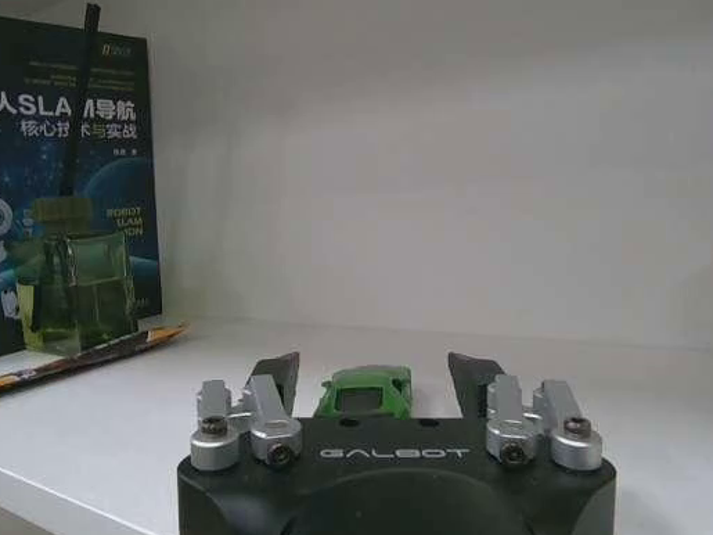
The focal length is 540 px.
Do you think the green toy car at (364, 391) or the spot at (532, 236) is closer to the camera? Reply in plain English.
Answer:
Pretty sure it's the green toy car at (364, 391).
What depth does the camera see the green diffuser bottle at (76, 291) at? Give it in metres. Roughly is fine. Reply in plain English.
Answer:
The depth is 0.38m.
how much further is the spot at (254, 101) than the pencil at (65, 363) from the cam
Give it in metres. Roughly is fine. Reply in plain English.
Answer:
The spot at (254, 101) is farther by 0.08m.
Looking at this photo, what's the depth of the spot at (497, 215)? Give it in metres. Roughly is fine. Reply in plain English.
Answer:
Close to 0.34m.
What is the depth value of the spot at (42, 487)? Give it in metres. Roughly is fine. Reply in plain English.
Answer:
0.21m, roughly.
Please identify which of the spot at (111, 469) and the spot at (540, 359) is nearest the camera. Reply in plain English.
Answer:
The spot at (111, 469) sits closer.
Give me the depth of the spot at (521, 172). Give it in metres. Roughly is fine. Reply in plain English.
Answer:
About 0.33m from the camera.
